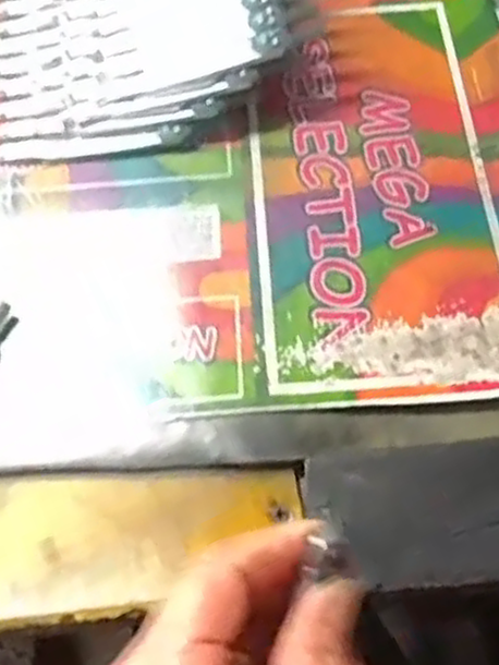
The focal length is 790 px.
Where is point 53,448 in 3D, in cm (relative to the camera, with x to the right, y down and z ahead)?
(-7.6, 4.5, 31.8)

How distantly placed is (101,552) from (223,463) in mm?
54

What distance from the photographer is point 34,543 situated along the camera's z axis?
30.4 centimetres

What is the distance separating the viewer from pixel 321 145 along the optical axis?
378mm

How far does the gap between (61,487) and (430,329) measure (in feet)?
0.525

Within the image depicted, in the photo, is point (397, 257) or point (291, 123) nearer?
point (397, 257)

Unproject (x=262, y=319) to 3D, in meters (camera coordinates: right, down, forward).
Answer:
(0.006, -0.006, 0.337)

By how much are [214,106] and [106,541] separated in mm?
201

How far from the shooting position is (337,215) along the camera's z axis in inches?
14.16

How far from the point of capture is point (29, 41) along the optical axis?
406 mm

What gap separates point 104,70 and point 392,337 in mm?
189

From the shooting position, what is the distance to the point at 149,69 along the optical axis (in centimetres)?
37.2

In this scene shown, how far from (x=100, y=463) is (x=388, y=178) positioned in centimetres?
18.2

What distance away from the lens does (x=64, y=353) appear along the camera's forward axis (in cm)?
33.9

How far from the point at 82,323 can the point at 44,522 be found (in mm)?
85

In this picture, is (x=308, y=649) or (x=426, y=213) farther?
(x=426, y=213)

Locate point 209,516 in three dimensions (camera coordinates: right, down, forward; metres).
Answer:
(-0.014, 0.068, 0.304)

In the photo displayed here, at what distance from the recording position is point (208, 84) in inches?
14.48

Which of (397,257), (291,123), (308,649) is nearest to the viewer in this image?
(308,649)

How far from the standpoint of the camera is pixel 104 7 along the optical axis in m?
0.398

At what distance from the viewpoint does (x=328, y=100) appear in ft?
1.274

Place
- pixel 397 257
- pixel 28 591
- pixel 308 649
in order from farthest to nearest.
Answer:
pixel 397 257, pixel 28 591, pixel 308 649

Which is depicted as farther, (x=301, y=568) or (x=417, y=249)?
(x=417, y=249)
